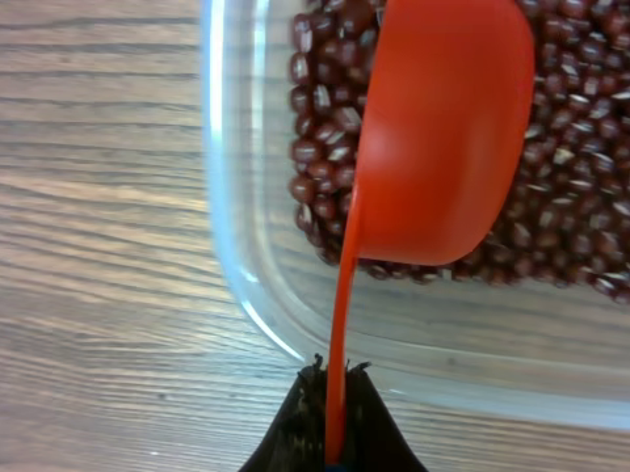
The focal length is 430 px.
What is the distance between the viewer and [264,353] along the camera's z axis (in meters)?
0.191

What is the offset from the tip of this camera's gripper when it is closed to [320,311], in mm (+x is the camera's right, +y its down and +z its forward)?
(-3, -3, 84)

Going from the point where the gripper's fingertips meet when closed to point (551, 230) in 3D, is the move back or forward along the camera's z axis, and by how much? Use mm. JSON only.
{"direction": "forward", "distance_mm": 24}

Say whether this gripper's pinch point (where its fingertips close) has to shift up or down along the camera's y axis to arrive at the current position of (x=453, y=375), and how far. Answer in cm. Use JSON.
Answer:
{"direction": "down", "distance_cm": 2.6}

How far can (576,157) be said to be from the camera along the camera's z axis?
11.4 cm

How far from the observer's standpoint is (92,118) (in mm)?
164

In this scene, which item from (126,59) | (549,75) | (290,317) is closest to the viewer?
(549,75)

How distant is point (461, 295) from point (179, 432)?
0.505ft

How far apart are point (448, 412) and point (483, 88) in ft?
0.489

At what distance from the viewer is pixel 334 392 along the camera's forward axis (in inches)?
2.90

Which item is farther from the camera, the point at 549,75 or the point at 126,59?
the point at 126,59

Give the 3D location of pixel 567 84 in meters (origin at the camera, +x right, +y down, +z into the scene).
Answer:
(0.068, -0.041, 0.109)

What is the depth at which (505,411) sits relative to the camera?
7.17 inches

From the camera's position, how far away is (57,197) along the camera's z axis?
7.02 inches

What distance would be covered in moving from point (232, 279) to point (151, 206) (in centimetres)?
4.3

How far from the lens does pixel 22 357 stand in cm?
21.3

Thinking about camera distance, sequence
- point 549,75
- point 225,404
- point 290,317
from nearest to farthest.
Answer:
1. point 549,75
2. point 290,317
3. point 225,404

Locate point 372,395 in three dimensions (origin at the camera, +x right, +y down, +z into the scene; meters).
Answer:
(0.011, 0.029, 0.078)

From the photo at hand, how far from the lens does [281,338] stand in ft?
0.612

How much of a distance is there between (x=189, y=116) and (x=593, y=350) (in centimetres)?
18.3

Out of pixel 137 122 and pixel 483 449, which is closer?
pixel 137 122

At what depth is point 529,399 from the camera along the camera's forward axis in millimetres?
178

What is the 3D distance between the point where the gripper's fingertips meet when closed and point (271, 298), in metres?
0.089

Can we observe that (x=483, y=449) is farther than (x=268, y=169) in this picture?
Yes

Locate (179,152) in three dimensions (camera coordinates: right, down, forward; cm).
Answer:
(-5.1, -3.1, 16.3)

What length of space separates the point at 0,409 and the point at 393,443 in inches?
9.74
